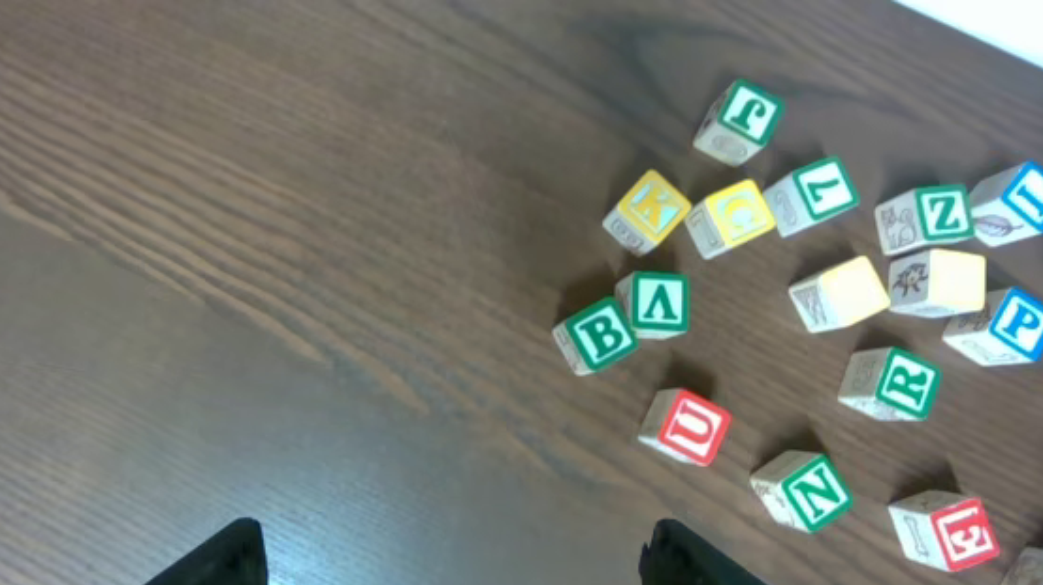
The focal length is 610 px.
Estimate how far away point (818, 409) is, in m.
0.342
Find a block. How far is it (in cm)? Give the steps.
Position in the image: (686, 422)
Endpoints: (649, 409), (720, 444)
Apparent size = √((720 − 649)² + (444 − 409)²) = 79 px
Physical size ≈ 3.8 cm
Depth = focal length × physical size ÷ apparent size = 610 × 3.8 ÷ 79 = 29.3 cm
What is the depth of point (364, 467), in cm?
33.0
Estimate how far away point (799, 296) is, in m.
0.341
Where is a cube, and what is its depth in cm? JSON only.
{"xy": [942, 525], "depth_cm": 30.7}
